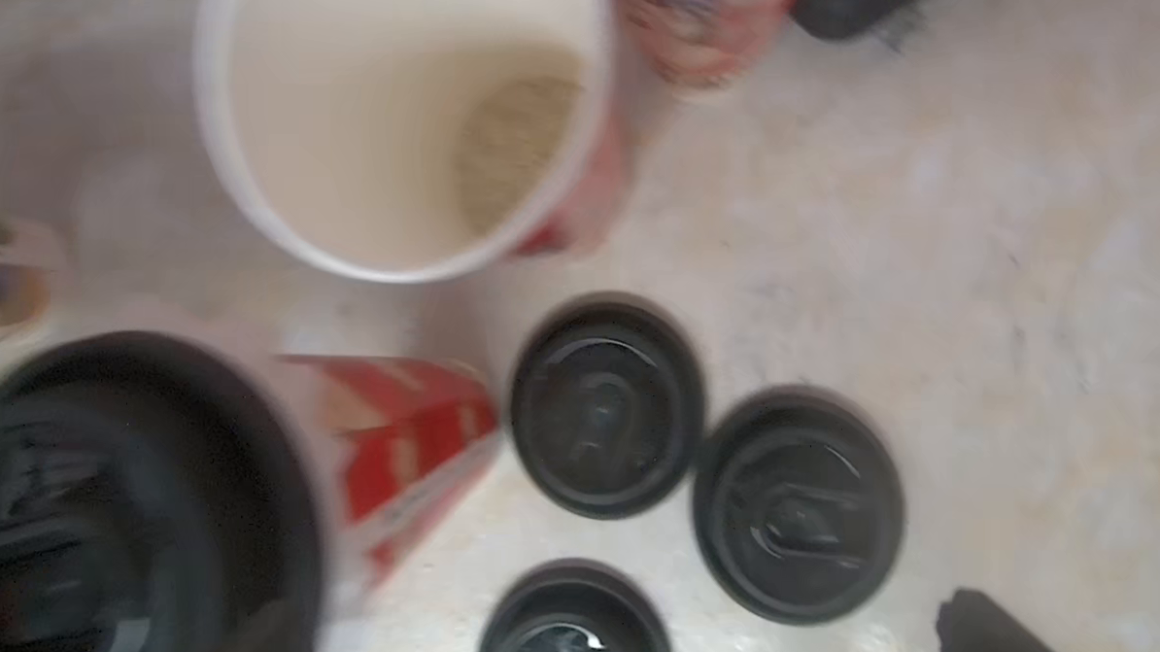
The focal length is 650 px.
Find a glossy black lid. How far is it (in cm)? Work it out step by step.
Position in the image: (606, 404)
Opposite edges: (537, 485), (676, 332)
Size in the image = sqrt((676 - 537)^2 + (485 - 332)^2) = 207 px
Physical size ≈ 8.6 cm
Depth = focal length * physical size / size in the image = 650 * 8.6 / 207 = 27.0 cm
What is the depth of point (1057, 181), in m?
0.279
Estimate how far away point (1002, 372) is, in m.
0.278
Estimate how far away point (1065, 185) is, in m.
0.278
